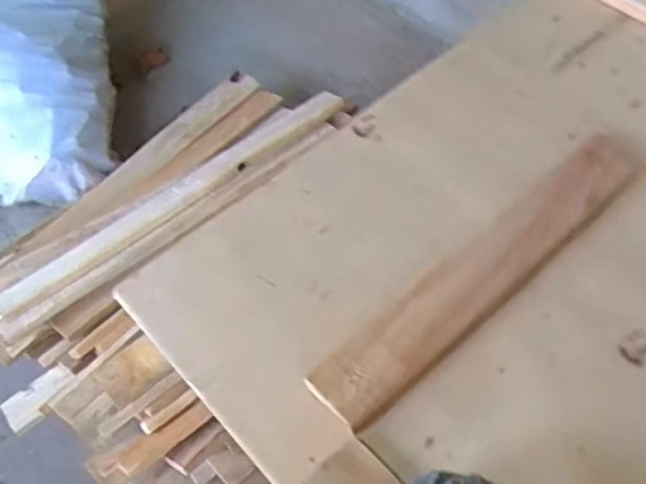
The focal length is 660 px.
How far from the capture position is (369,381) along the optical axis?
1.544 ft

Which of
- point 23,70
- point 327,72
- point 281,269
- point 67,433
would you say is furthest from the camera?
point 327,72

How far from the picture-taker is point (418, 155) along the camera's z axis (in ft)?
2.022

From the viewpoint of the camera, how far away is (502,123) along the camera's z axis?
636mm

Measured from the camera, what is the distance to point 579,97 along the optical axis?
2.113ft

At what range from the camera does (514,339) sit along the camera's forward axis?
1.626 ft

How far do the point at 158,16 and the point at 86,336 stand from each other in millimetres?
1002

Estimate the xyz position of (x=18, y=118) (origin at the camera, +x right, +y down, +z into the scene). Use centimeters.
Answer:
(-57.2, -23.3, 122.8)

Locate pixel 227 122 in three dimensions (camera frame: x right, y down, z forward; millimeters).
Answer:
(-197, -247, 1361)

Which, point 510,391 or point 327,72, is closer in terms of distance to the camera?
point 510,391

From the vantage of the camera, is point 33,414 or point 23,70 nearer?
point 33,414

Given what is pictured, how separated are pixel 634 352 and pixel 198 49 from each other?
1442 mm

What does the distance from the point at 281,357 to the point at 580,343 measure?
22.5 centimetres

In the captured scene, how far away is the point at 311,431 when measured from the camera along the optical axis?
1.513 feet

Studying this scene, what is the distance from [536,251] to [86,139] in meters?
0.996

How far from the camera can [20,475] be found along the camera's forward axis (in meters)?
1.060

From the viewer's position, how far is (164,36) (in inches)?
66.19

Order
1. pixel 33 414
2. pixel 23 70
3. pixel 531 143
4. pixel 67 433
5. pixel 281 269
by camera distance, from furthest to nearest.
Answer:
pixel 23 70 → pixel 67 433 → pixel 33 414 → pixel 531 143 → pixel 281 269

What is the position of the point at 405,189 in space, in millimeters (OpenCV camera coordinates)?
(74, -47, 595)

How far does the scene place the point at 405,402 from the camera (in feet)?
1.541

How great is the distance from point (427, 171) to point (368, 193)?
2.45 inches

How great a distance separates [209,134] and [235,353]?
911mm

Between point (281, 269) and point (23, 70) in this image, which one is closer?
point (281, 269)
